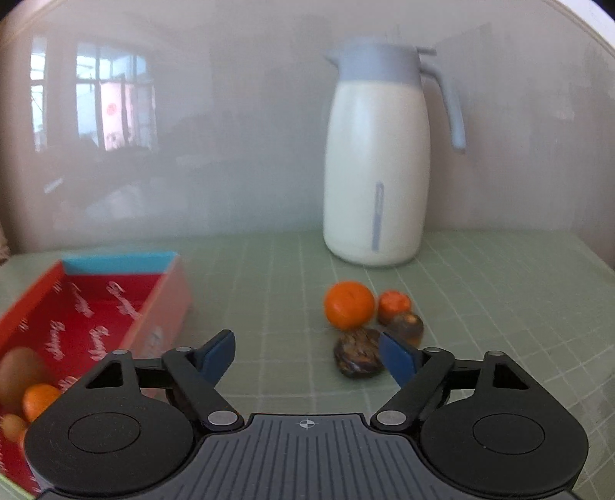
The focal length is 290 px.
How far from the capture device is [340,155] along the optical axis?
290 mm

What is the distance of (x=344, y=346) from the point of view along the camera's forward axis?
0.195 meters

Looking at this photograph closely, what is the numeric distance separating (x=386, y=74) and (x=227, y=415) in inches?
12.13

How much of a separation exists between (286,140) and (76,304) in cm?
35.0

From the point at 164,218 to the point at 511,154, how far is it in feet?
1.973

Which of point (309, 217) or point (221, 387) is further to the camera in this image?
point (309, 217)

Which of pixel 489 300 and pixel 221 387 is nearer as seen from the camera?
pixel 221 387

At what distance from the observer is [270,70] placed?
330 mm

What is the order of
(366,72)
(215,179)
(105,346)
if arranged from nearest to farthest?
(105,346) < (366,72) < (215,179)

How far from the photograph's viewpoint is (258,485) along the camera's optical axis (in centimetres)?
4.0

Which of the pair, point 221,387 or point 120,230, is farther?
point 120,230

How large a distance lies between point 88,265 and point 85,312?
0.053 m

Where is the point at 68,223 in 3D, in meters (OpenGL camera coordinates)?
(-0.461, 0.082, -0.411)

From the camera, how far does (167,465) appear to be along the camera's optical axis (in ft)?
0.136

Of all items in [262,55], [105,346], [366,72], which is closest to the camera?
[105,346]

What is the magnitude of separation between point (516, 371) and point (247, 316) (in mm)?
225

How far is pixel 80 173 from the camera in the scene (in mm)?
373

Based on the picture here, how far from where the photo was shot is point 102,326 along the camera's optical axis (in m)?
0.230

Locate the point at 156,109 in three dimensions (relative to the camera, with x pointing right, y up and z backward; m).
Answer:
(-0.226, 0.235, -0.342)

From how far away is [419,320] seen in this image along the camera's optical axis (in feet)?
0.694

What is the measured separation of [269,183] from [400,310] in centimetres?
27.2

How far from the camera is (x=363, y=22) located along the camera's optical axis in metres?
0.293

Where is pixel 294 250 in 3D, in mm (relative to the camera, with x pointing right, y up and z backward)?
(-17, 20, -373)
